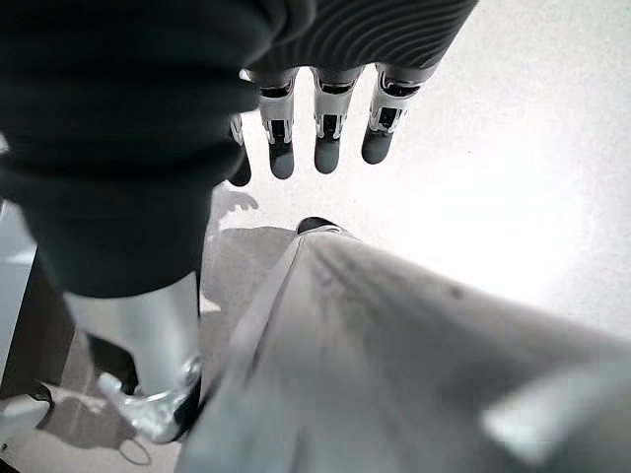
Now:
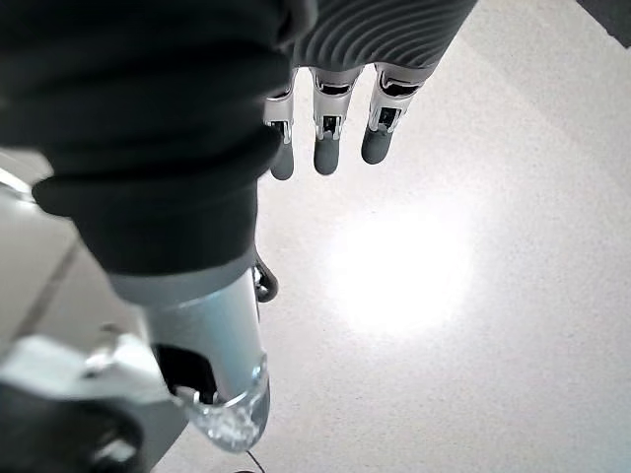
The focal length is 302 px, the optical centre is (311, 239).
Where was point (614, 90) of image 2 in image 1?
out of view
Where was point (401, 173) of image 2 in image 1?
[479, 99]
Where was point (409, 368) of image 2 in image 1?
[576, 309]
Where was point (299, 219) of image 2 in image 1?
[384, 191]
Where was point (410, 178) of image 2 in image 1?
[491, 100]
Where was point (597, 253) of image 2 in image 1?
out of view
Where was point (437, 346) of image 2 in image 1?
[601, 273]
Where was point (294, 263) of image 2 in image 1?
[396, 238]
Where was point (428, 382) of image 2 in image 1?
[607, 319]
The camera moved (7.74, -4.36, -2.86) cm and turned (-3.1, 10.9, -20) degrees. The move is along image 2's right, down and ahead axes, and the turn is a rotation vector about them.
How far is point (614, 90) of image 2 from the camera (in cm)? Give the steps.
Same point in image 1: out of view, so can't triangulate
Depth by eye ≈ 53.5 cm
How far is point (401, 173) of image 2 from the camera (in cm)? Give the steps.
Same point in image 1: (479, 99)
Lens distortion: small
Without the rotation = (479, 99) rotated by (3.1, -10.9, 20) degrees = (450, 145)
Disparity in x = 450 - 401 = 49 px
Pixels from centre = 450 - 311 = 139 px
Depth = (focal length × move right - pixels from centre × move ahead) / disparity = (302 × 7.74 - 139 × (-2.86)) / 49 = (2337.48 - (-397.54)) / 49 = 2735.02 / 49 = 55.8 cm
